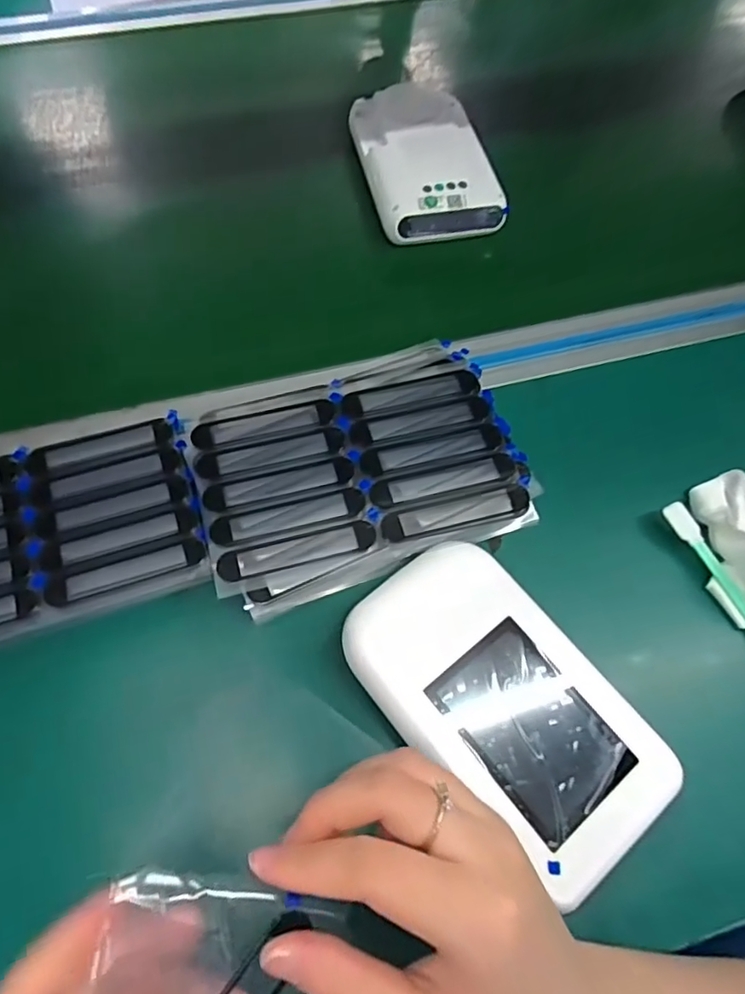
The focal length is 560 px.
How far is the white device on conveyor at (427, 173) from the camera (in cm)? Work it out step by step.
Edges: (401, 82), (454, 239)
Actual size: about 12.9 cm
Apparent size = sqrt((454 - 401)^2 + (239 - 82)^2) = 166 px
Depth = focal length * actual size / apparent size = 560 * 12.9 / 166 = 43.5 cm
